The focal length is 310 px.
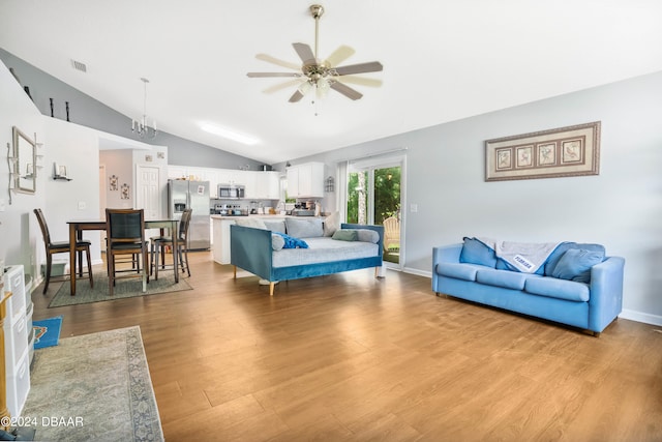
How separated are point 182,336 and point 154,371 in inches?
21.7

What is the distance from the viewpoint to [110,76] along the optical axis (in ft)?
16.6

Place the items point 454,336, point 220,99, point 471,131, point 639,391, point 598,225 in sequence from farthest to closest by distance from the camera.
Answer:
point 220,99
point 471,131
point 598,225
point 454,336
point 639,391

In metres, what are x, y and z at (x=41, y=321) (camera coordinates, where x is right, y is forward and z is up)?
(-2.63, 2.81, -0.91)

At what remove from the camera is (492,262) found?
12.2 feet

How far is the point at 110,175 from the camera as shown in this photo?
7621 millimetres

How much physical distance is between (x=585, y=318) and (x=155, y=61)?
226 inches

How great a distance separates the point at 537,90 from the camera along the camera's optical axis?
3.50m

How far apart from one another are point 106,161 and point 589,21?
9220mm

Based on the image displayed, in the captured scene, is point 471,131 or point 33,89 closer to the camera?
point 471,131

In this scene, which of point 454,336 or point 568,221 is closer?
point 454,336

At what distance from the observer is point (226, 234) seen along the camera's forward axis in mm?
5758

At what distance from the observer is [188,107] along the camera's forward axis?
19.3 feet

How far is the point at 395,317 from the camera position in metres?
3.10

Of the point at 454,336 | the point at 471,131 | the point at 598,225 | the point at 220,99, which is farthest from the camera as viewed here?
the point at 220,99

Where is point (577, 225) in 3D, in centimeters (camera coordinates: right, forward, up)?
(272, 340, -5)

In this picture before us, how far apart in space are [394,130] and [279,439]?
15.8 feet

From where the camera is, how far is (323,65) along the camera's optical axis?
2506 millimetres

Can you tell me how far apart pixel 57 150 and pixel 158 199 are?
2472 millimetres

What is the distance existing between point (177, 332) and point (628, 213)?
4.43m

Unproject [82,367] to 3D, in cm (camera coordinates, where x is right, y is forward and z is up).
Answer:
(-165, 204, -97)

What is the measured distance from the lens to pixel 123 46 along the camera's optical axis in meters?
3.94
